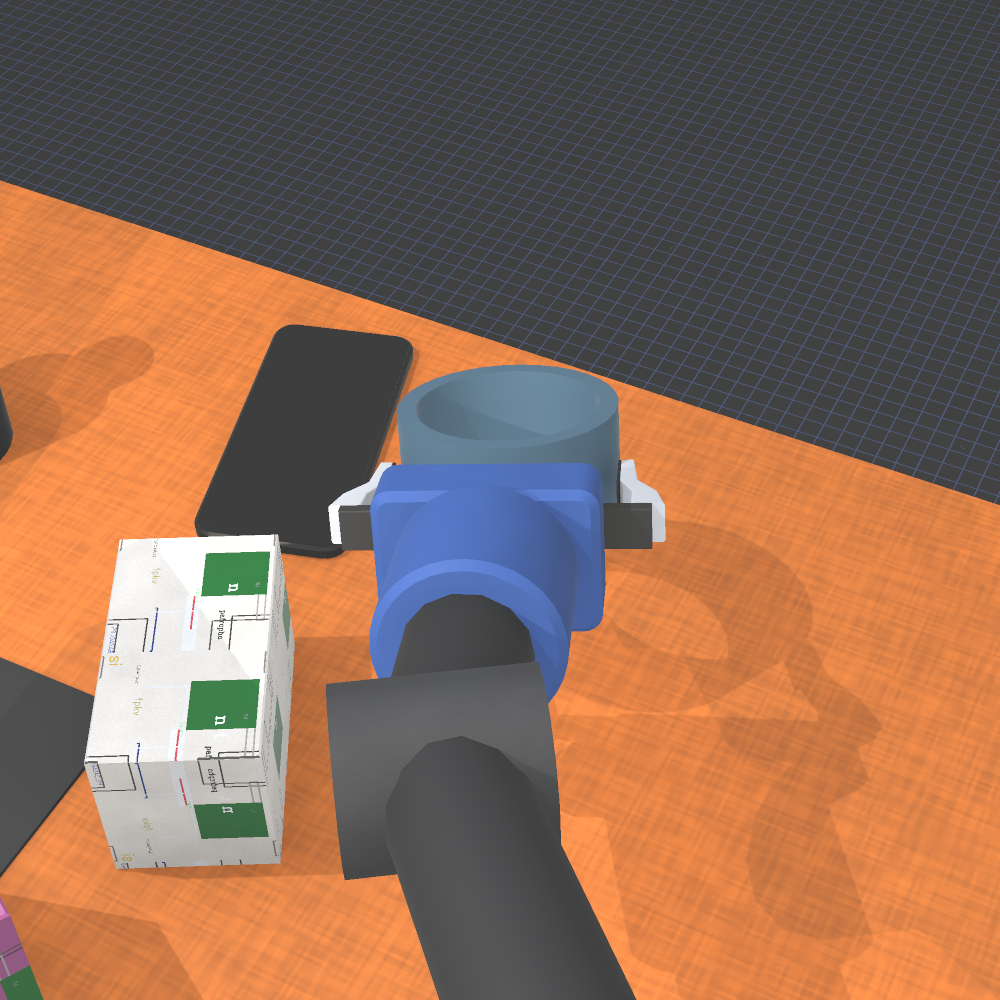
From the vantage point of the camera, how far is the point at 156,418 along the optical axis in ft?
3.090

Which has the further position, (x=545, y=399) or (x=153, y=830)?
(x=545, y=399)

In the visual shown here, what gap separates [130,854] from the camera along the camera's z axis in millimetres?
745

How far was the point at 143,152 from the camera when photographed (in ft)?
8.842

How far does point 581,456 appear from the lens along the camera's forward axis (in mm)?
720

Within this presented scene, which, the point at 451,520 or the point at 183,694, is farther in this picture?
the point at 183,694

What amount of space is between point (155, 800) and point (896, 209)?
204.8 cm

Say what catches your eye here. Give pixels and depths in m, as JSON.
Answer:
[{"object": "box", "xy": [194, 703], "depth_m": 0.718}]

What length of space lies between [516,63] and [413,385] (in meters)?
1.990

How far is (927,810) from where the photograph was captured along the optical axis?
0.766 m

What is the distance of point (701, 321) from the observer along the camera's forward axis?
240.8 centimetres

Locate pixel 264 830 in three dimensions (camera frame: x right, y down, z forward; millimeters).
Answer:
(-95, 134, 735)

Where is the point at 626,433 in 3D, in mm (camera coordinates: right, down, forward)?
(65, -34, 928)

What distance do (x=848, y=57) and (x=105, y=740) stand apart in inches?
93.68

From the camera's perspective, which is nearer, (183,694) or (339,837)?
(339,837)

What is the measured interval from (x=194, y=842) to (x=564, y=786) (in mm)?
158

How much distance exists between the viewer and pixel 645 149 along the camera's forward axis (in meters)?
2.679

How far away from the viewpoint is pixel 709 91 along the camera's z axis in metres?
2.782
